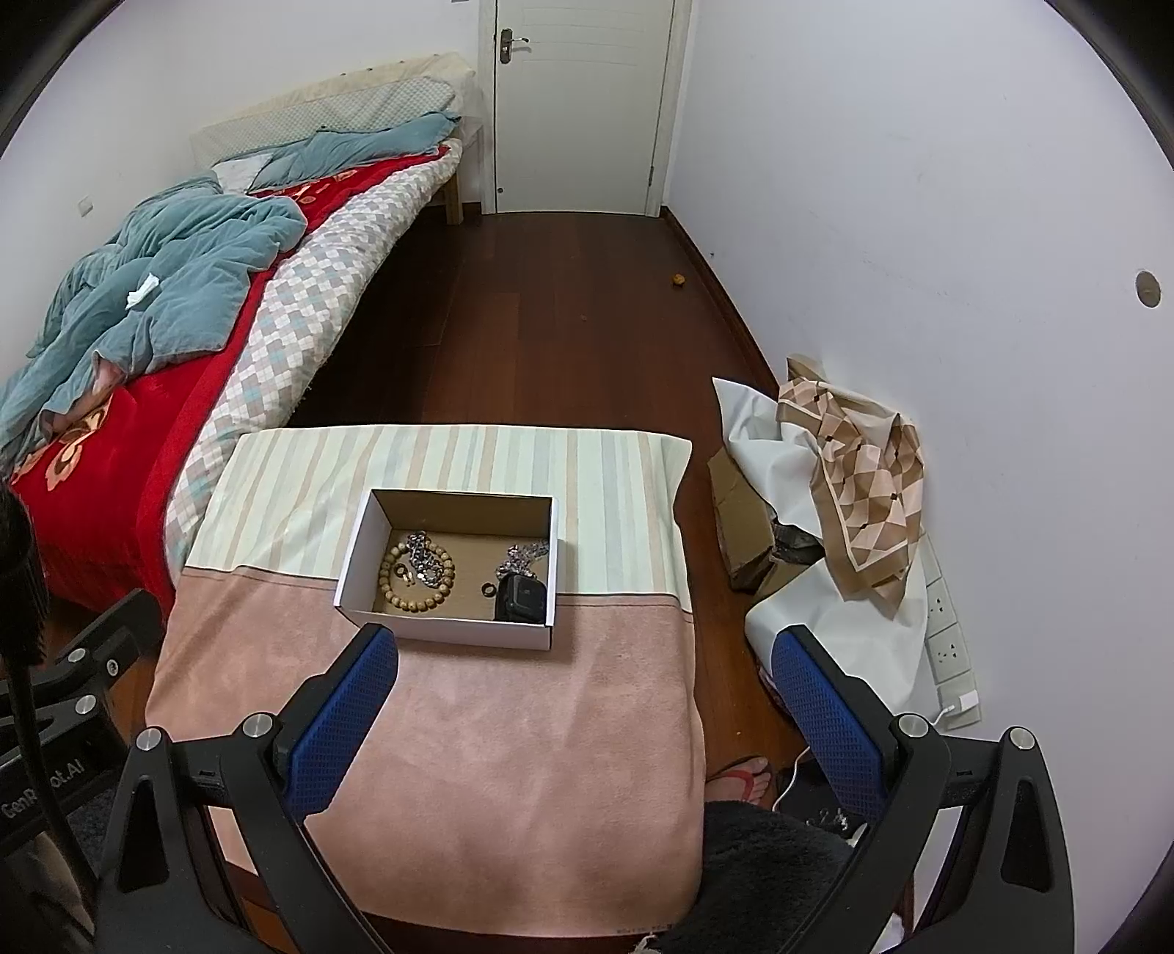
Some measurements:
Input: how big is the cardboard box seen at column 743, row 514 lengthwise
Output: Probably 24.9 centimeters.
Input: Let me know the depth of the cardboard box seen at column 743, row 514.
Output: Somewhere near 83.7 centimeters.
